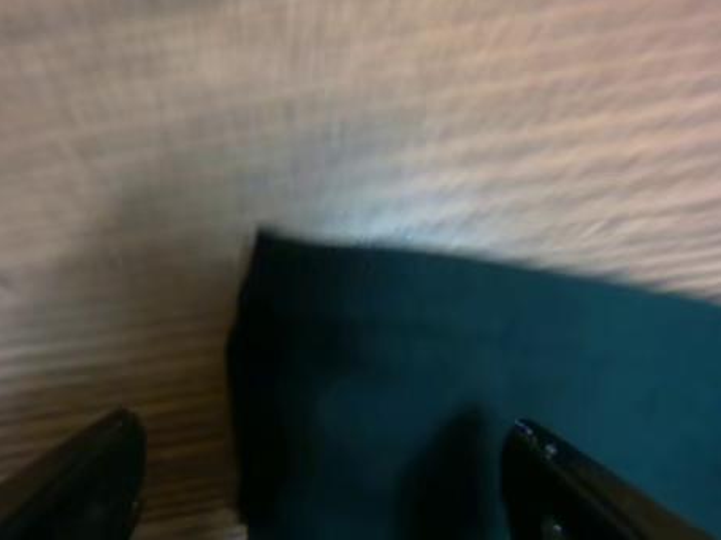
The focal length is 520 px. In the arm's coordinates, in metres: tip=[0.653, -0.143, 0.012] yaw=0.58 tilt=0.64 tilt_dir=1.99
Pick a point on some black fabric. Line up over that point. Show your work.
Black fabric: at (400, 349)
Spot straight below the gripper: (315, 428)
Offset right in the image ~ 0.018 m
Offset up in the image ~ 0.016 m
Image right, in the arm's axes = (cos(yaw), sin(yaw)) = (cos(0.58), sin(0.58)) = (0.836, 0.548)
Image up, in the arm's axes = (-sin(yaw), cos(yaw)) = (-0.548, 0.836)
Move = offset right * image right + offset up * image up = 0.018 * (0.836, 0.548) + 0.016 * (-0.548, 0.836) = (0.006, 0.023) m
Goal = tip + move = (0.653, -0.143) + (0.006, 0.023) = (0.659, -0.120) m
Length of the move = sqrt(0.006**2 + 0.023**2) = 0.024 m
Lined up before the move (within 0.02 m)? 0.024 >= 0.02, so no
